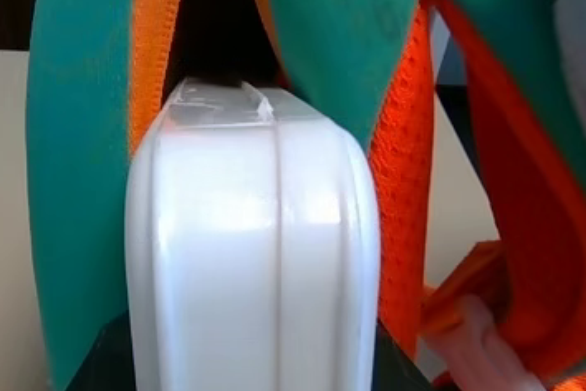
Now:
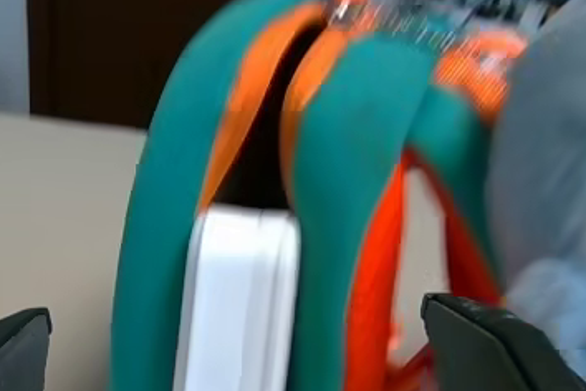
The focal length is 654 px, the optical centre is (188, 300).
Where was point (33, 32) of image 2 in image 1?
out of view
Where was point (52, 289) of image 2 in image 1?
[13, 238]
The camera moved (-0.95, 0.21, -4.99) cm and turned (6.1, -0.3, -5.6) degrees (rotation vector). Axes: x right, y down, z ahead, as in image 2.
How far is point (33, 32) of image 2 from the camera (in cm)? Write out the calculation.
Match in image 1: out of view, so can't triangulate
Estimated depth ≈ 220.9 cm
